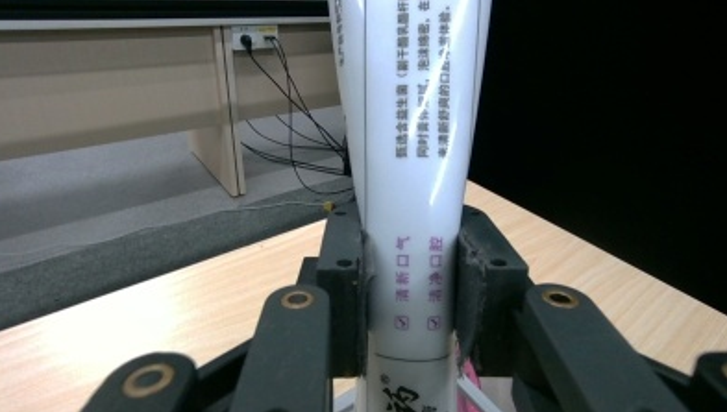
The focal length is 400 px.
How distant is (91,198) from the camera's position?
5.078 feet

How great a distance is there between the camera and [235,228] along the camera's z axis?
146.9 cm

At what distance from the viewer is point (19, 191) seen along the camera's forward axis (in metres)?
1.545

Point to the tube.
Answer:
(415, 170)

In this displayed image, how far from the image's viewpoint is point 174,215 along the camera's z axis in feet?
4.924

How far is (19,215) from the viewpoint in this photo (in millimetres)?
1419

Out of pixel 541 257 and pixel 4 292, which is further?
pixel 4 292

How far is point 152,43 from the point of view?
123.2 cm

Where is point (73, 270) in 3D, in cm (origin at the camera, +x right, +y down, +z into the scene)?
(-87.2, 19.5, 121.5)

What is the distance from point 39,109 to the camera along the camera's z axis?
113.7 cm

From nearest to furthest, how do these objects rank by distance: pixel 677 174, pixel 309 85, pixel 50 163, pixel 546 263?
pixel 546 263 → pixel 677 174 → pixel 309 85 → pixel 50 163

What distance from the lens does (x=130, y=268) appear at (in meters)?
1.244

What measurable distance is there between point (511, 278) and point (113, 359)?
12.22 inches

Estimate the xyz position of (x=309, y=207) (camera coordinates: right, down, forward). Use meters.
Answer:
(-0.213, 0.007, 1.611)

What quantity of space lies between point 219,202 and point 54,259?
1.800ft

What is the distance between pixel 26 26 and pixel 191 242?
2.405 ft

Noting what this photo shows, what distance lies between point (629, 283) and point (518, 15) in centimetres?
68.5

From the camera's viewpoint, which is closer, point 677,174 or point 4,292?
point 677,174
